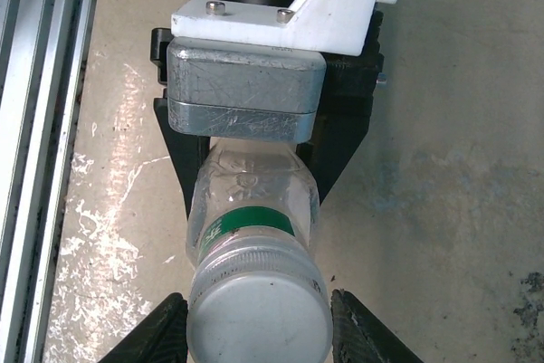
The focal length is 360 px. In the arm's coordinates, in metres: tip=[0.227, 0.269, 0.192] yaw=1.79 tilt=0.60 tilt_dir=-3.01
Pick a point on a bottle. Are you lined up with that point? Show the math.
Bottle: at (252, 215)
Spot straight below the gripper: (259, 310)
Offset right in the image ≈ -0.001 m
Offset up in the image ≈ 0.027 m
Image right, in the arm's axes = (cos(yaw), sin(yaw)) = (cos(1.79), sin(1.79)) = (-0.217, 0.976)
Image up, in the arm's axes = (-sin(yaw), cos(yaw)) = (-0.976, -0.217)
Move = offset right · image right + offset up · image up = -0.001 · (-0.217, 0.976) + 0.027 · (-0.976, -0.217) = (-0.026, -0.007) m
Goal = tip + move = (0.227, 0.269) + (-0.026, -0.007) = (0.201, 0.262) m
Length of the move = √((-0.026)² + (-0.007)²) = 0.027 m
Lined up (within 0.02 m)? 0.027 ≥ 0.02, so no
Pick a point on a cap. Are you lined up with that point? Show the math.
Cap: at (256, 332)
Spot straight below the gripper: (259, 310)
Offset right in the image ≈ -0.001 m
Offset up in the image ≈ -0.004 m
Image right, in the arm's axes = (cos(yaw), sin(yaw)) = (cos(1.79), sin(1.79)) = (-0.217, 0.976)
Image up, in the arm's axes = (-sin(yaw), cos(yaw)) = (-0.976, -0.217)
Move = offset right · image right + offset up · image up = -0.001 · (-0.217, 0.976) + (-0.004) · (-0.976, -0.217) = (0.004, 0.000) m
Goal = tip + move = (0.227, 0.269) + (0.004, 0.000) = (0.231, 0.269) m
Length of the move = √(0.004² + 0.000²) = 0.004 m
Lined up (within 0.02 m)? 0.004 < 0.02, so yes
